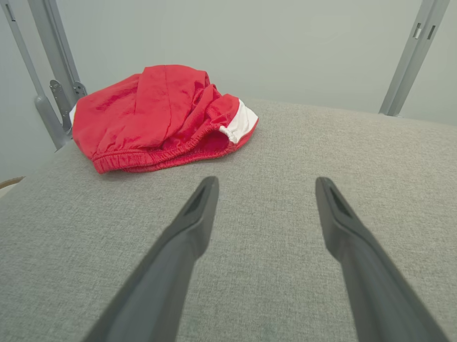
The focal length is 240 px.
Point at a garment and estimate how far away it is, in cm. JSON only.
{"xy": [158, 122], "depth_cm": 28.1}
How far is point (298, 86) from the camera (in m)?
0.734
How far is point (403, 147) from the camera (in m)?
0.338
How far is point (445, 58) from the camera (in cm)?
66.8
